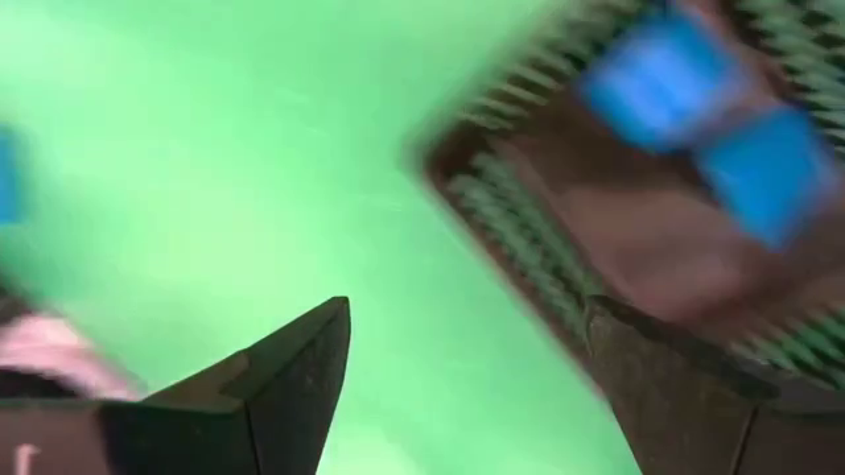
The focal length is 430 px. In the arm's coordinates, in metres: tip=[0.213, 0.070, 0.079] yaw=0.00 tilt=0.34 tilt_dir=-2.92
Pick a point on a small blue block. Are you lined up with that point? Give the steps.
Small blue block: pixel (767, 169)
Going straight down, the gripper lands at: (509, 209)
Error right in the image: about 0.077 m
Error up in the image: about 0.029 m
Image right, in the arm's axes = (cos(yaw), sin(yaw)) = (cos(0.00), sin(0.00)) = (1.000, 0.000)
Image up, in the arm's axes = (-sin(yaw), cos(yaw)) = (0.000, 1.000)
Move = error right * image right + error up * image up = 0.077 * (1.000, 0.000) + 0.029 * (0.000, 1.000) = (0.077, 0.029) m
Target = tip + move = (0.213, 0.070) + (0.077, 0.029) = (0.290, 0.099) m
Length of the move = sqrt(0.077^2 + 0.029^2) = 0.082 m
Lined up (within 0.02 m)? 0.082 >= 0.02, so no
